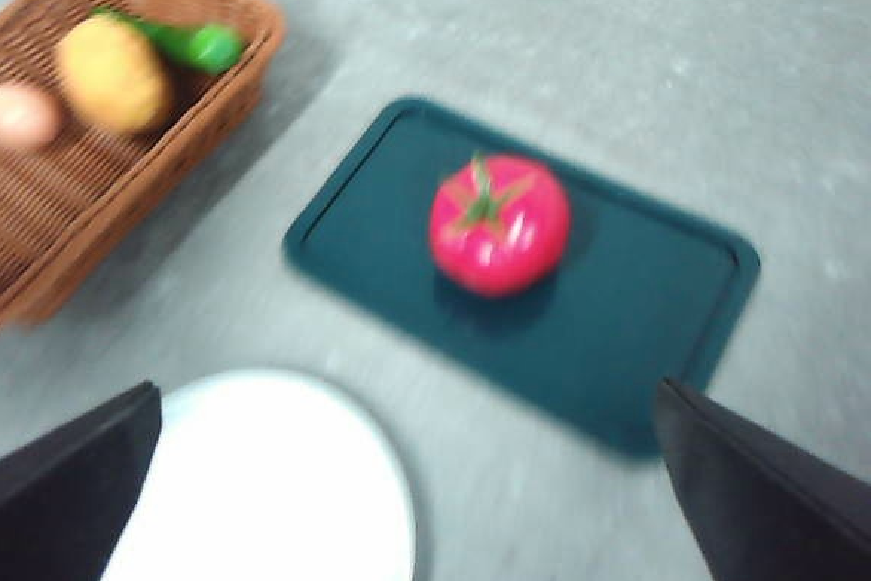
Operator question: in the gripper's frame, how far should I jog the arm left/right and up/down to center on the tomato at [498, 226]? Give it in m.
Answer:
It's 0.049 m right and 0.051 m down in the gripper's frame.
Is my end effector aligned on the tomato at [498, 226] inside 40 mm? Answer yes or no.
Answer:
no
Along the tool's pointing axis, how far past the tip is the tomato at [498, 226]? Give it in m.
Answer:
About 0.233 m, forward only.
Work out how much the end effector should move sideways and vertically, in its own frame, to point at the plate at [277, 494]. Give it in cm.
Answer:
Aligning the claw with the plate at [277, 494] in the gripper's frame takes 7.2 cm left and 19.0 cm down.
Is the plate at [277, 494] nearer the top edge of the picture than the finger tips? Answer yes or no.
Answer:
No.
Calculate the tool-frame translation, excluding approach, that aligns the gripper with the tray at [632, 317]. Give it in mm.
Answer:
To line the gripper up with the tray at [632, 317] in its own frame, it should move 132 mm right and 113 mm down.
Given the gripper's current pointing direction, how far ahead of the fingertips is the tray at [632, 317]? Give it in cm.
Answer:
24.8 cm along the approach axis.
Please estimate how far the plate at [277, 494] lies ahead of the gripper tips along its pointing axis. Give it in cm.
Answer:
18.8 cm more.
